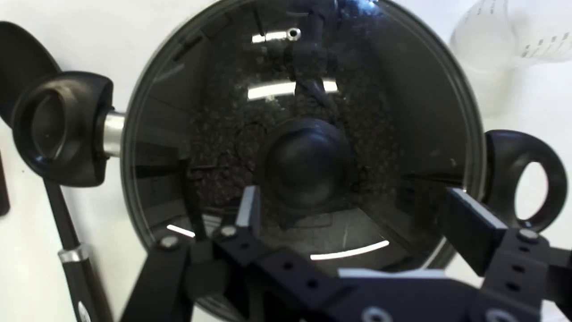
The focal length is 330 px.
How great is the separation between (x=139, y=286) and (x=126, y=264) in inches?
11.53

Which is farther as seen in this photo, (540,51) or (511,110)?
(511,110)

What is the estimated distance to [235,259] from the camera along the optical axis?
0.10 m

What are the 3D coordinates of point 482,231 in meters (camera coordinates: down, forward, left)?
(0.027, 0.128, -0.076)

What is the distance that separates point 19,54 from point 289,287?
331 mm

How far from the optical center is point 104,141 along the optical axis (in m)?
0.22

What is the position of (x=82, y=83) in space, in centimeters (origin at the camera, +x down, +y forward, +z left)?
(-5.1, 21.4, 13.3)

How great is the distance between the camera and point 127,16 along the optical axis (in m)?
0.32

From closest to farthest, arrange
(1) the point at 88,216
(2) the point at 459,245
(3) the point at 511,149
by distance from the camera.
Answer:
(2) the point at 459,245
(3) the point at 511,149
(1) the point at 88,216

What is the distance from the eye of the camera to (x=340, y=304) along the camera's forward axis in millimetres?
76

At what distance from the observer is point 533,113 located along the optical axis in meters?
0.34

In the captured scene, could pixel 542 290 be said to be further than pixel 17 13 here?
No

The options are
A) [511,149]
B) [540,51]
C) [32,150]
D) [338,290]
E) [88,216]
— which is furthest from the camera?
[88,216]

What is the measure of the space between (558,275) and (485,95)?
0.895 ft

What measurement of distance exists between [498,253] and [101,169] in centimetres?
22.8

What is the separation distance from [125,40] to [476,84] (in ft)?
1.16

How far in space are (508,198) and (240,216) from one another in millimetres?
217

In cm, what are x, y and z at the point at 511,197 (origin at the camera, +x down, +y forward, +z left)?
(2.6, 24.4, -16.7)

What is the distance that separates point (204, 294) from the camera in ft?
0.37

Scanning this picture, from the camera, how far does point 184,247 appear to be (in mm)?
105

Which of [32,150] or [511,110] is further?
[511,110]

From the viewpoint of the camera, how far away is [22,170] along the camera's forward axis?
0.33 meters

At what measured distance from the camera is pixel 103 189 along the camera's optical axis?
1.099 ft
